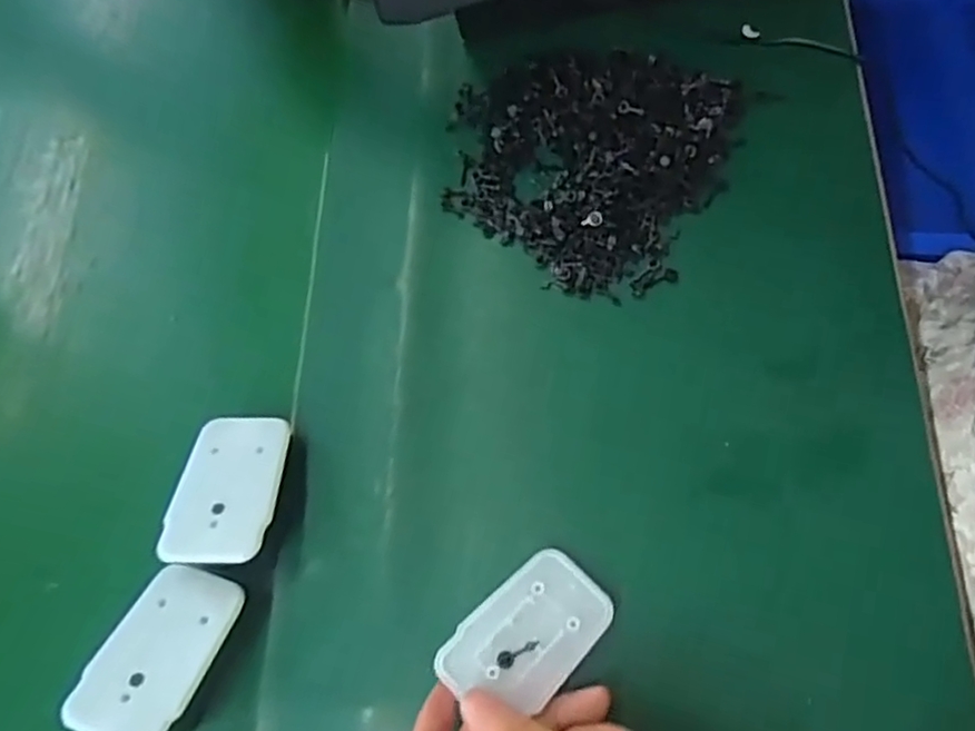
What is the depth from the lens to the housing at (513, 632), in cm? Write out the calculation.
Edges: (576, 563), (457, 698)
True span across the line of sight ≈ 7.5 cm
Span in pixels = sqrt((576 - 457)^2 + (698 - 563)^2) = 180 px
Focal length ≈ 740 px
Depth = focal length * true span / span in pixels = 740 * 7.5 / 180 = 30.8 cm
